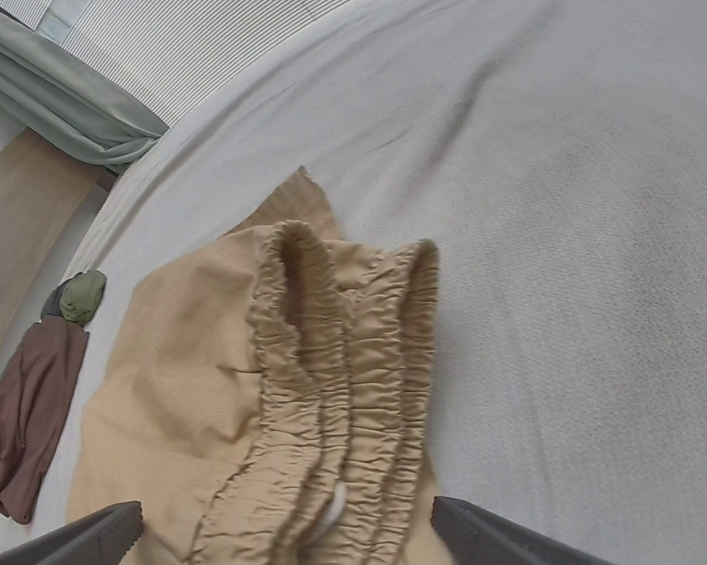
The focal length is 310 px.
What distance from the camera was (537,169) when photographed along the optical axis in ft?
0.485

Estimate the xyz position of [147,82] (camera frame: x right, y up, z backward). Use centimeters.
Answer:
(-75.6, 84.7, -100.2)

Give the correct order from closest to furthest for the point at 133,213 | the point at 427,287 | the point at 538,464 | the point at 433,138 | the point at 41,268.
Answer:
the point at 538,464, the point at 427,287, the point at 433,138, the point at 133,213, the point at 41,268

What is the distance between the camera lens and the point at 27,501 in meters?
0.185

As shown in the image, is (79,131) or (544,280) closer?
(544,280)

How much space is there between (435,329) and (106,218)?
1052 mm

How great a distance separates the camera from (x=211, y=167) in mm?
405

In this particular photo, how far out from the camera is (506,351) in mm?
110

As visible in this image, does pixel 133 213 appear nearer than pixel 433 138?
No

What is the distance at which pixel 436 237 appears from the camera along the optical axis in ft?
0.506

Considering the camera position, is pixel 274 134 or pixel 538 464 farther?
pixel 274 134

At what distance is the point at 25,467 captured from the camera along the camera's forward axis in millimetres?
222

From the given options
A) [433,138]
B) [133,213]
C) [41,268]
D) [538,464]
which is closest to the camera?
[538,464]

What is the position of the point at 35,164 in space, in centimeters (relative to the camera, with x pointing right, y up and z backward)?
(-114.8, 53.2, -79.9)

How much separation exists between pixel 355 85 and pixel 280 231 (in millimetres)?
277

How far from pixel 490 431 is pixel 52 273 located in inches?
49.20

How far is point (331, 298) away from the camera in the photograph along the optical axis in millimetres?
116

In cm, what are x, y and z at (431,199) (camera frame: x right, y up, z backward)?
(4.2, 4.4, -16.9)

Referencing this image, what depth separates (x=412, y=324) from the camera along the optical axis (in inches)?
4.47

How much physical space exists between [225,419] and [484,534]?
106 millimetres

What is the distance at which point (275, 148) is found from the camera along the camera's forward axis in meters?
0.315

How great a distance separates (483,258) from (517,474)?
0.281 feet

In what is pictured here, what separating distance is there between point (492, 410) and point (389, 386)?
0.122 feet
